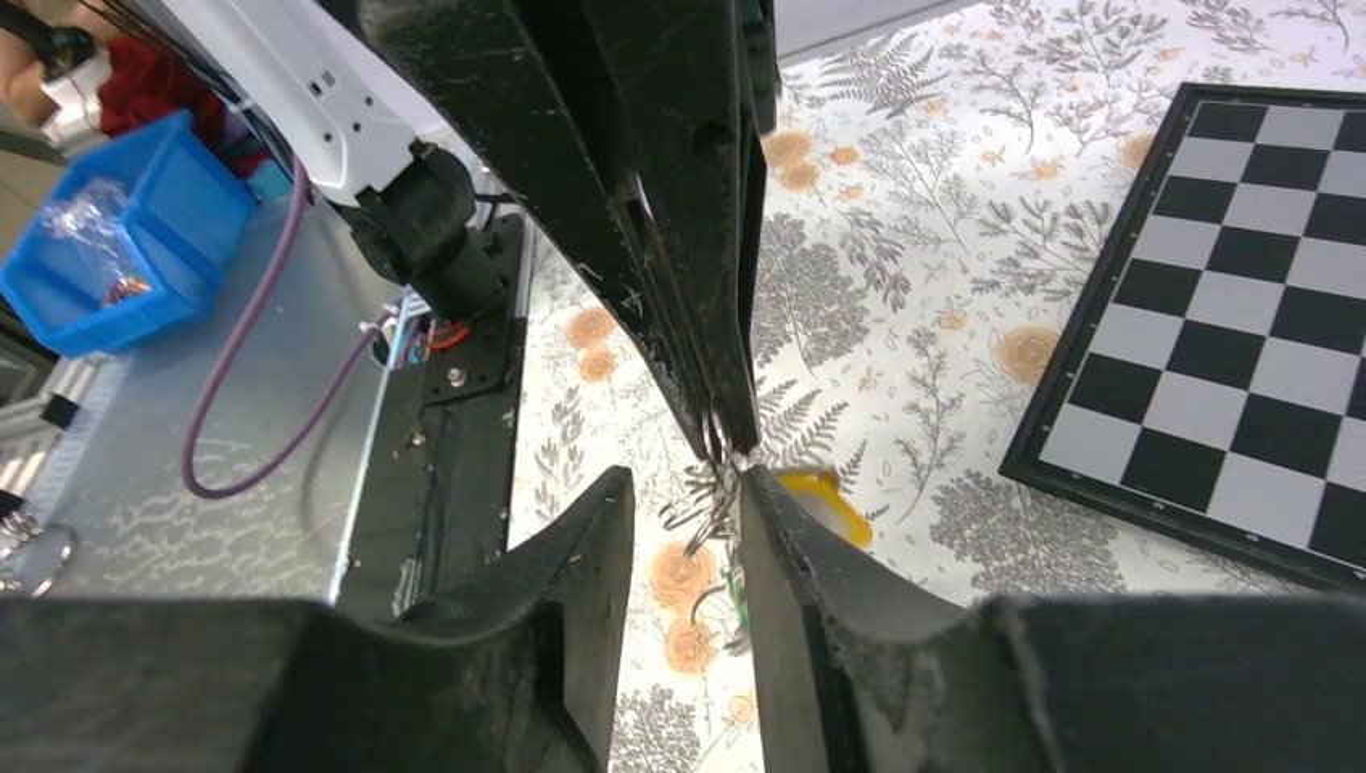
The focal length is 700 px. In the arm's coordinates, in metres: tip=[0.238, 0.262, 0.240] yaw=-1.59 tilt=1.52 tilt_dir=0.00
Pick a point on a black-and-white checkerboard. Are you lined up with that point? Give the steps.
Black-and-white checkerboard: pixel (1192, 430)
Spot straight below the gripper: (840, 716)
Offset right in the picture ~ 0.185 m
Offset up in the picture ~ 0.110 m
Picture right, in the arm's axes = (cos(yaw), sin(yaw)) = (cos(-1.59), sin(-1.59)) = (-0.019, -1.000)
Picture up, in the arm's axes = (-sin(yaw), cos(yaw)) = (1.000, -0.019)
Move = offset right * picture right + offset up * picture up = 0.185 * (-0.019, -1.000) + 0.110 * (1.000, -0.019) = (0.106, -0.187) m
Target = tip + move = (0.238, 0.262) + (0.106, -0.187) = (0.344, 0.075) m
Distance to move = sqrt(0.106**2 + (-0.187)**2) = 0.215 m
Lined up (within 0.02 m)? 0.215 >= 0.02, so no
